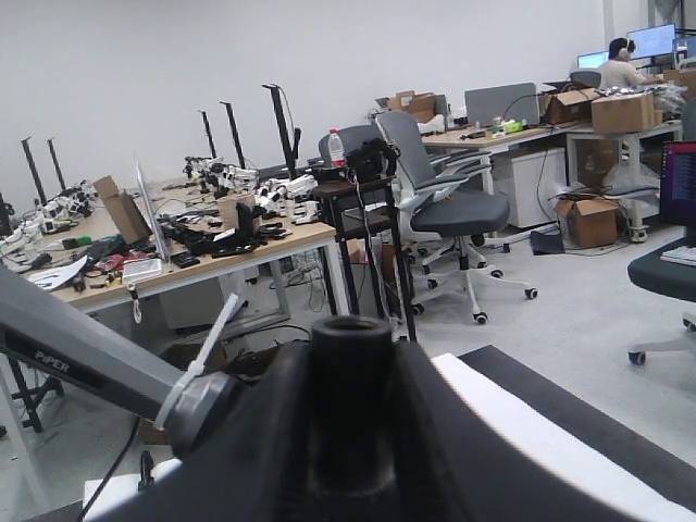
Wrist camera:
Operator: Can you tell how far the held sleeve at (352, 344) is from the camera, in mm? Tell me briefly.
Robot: In this image, the depth of the held sleeve at (352, 344) is roughly 104 mm.
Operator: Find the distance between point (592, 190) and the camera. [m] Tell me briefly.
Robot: The camera sees point (592, 190) at a depth of 3.501 m.
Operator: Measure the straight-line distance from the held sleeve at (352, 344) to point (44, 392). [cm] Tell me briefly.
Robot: A string stretched from the held sleeve at (352, 344) to point (44, 392) would measure 296.5 cm.
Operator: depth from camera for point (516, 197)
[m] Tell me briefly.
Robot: Seen from the camera, point (516, 197) lies at a depth of 3.685 m.
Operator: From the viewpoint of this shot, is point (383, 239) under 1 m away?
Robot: No.
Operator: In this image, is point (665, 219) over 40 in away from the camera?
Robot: Yes.
